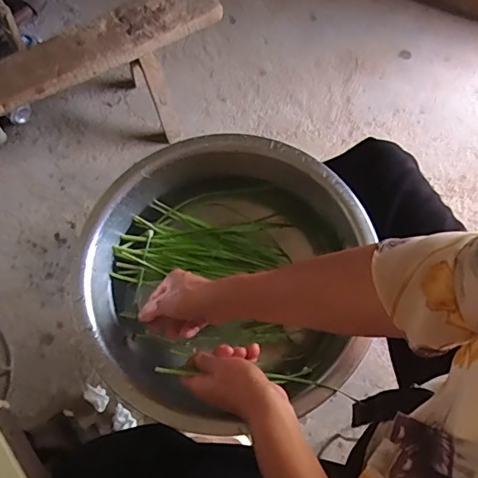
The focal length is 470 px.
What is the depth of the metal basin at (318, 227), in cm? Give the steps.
Edge pixels: (80, 241), (377, 241)
True size ≈ 39.9 cm
Size in the image = 377 − 80 = 297 px
Distance from the camera = focal length × true size / size in the image = 470 × 39.9 / 297 = 63.1 cm
